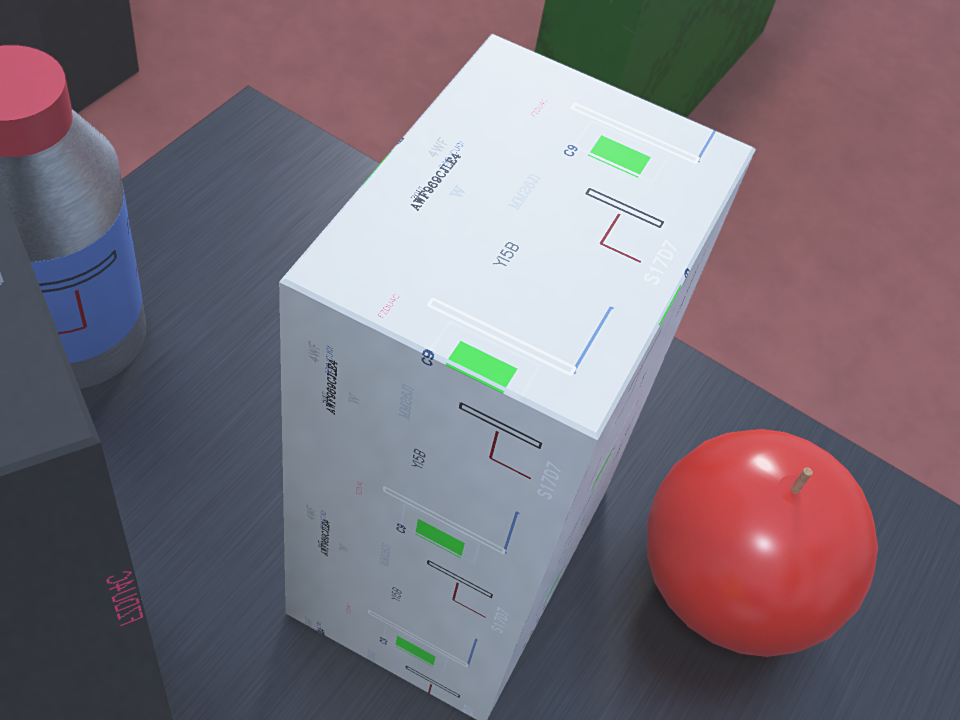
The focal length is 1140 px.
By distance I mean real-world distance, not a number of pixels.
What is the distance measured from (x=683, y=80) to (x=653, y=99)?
0.11 meters

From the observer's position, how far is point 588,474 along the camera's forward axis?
0.757 ft

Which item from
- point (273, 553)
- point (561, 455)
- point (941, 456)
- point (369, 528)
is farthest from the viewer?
point (941, 456)

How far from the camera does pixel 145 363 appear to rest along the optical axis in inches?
15.29

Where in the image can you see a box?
[483,359]

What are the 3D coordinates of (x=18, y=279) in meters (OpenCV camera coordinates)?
(-0.065, -0.011, 0.161)

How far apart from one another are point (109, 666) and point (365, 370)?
0.234 ft

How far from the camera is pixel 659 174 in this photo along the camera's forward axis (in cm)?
24.8

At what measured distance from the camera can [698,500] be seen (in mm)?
323

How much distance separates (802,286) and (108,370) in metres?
1.33

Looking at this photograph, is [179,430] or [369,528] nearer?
[369,528]

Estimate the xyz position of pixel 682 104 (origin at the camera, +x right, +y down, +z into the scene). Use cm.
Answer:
(29.7, -37.4, 167.7)

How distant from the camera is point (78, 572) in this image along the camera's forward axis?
171 mm

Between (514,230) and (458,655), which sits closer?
(514,230)

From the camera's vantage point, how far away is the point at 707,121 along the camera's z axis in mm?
1757

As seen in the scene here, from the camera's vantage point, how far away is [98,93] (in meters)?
1.60

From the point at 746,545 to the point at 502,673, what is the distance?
0.07 m

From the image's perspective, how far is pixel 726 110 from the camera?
177.8 cm
